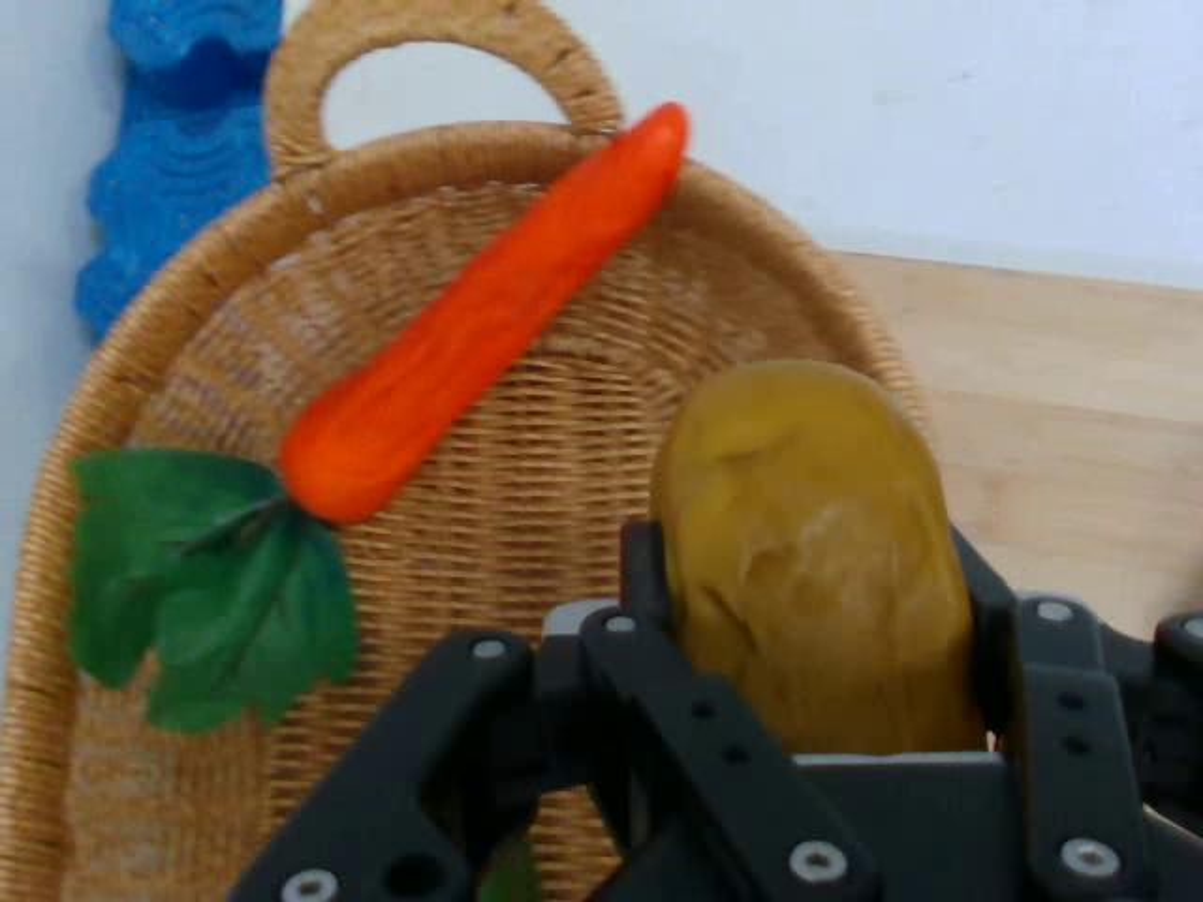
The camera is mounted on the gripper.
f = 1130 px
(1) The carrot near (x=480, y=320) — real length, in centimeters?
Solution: 16.9 cm.
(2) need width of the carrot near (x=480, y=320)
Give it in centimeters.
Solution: 3.0 cm.
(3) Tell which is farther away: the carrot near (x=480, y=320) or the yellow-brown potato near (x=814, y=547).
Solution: The carrot.
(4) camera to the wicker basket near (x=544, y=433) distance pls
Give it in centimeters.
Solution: 38.2 cm.
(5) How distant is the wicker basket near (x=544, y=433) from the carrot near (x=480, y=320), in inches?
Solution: 2.4 in.
